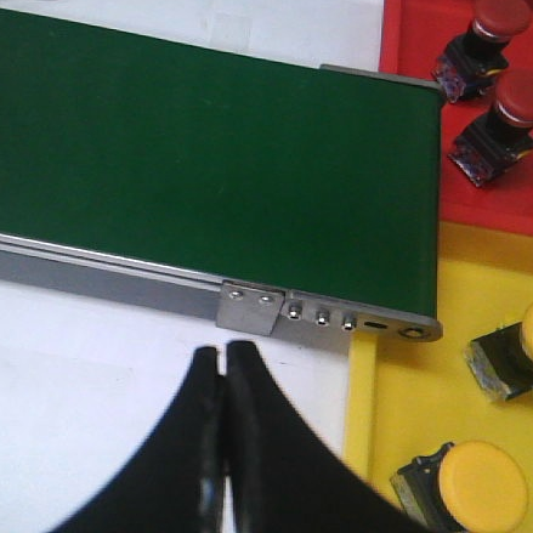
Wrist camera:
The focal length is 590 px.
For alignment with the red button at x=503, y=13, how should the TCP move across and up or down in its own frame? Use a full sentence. The in-plane displacement from the gripper axis to the red button at x=503, y=13 amounts to 18.3 centimetres right and 6.5 centimetres up.
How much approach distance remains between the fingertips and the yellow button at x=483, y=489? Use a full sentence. Along where the gripper points, the separation between its tips and the yellow button at x=483, y=489 is 10.0 centimetres.
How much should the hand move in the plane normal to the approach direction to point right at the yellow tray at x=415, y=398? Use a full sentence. Aligning the claw with the yellow tray at x=415, y=398 in the tool frame takes 11.1 centimetres right and 14.3 centimetres down.
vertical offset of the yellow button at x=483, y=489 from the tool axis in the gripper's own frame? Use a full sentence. The up/down move of the end effector in its own frame that lines it up with the yellow button at x=483, y=489 is 12.3 centimetres down.
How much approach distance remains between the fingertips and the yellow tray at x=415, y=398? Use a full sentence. Along where the gripper points, the separation between its tips and the yellow tray at x=415, y=398 is 18.9 centimetres.
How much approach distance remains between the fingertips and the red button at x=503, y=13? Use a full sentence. Along where the gripper points, the separation between its tips and the red button at x=503, y=13 is 31.2 centimetres.
